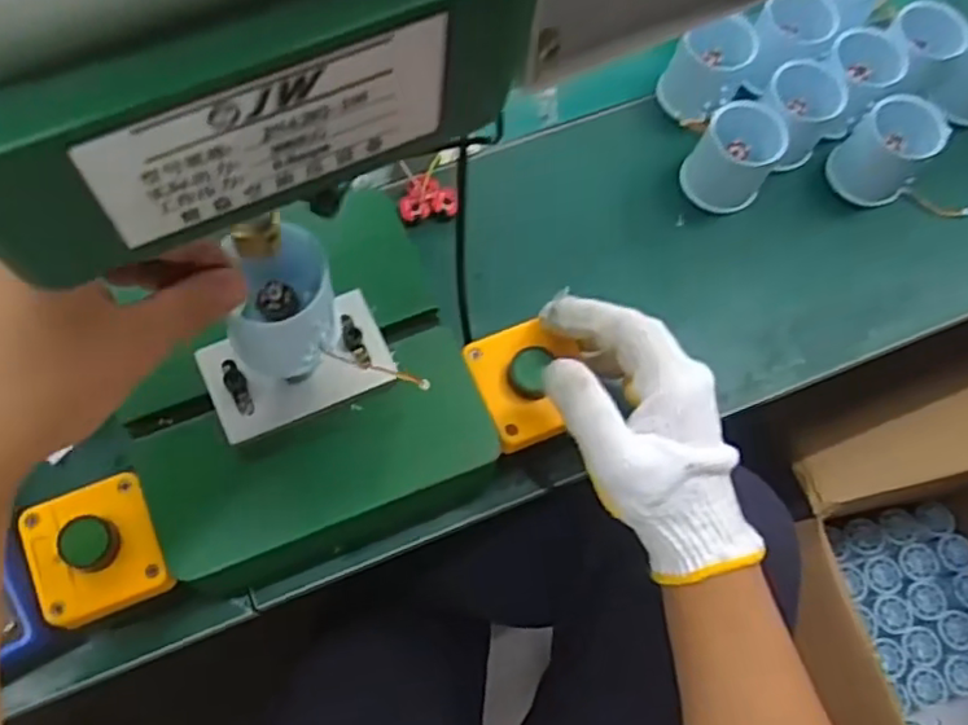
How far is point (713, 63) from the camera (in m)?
0.52
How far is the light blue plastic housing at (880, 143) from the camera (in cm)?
52.7
